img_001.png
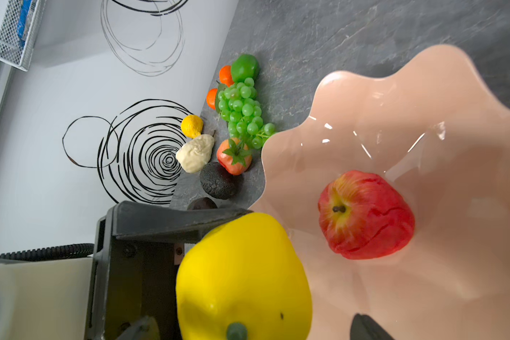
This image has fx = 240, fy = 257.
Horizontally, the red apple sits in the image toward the right.
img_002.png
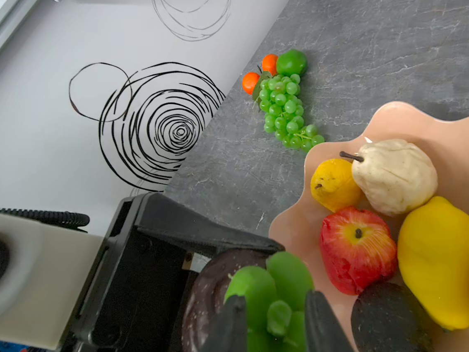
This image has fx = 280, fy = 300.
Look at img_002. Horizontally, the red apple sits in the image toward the right.
